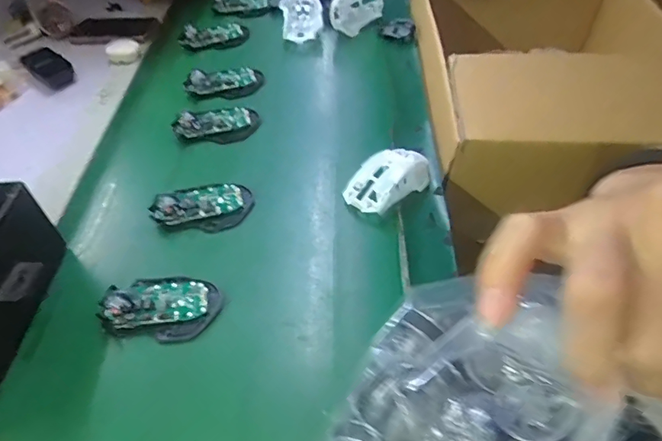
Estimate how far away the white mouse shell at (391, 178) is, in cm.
52.9
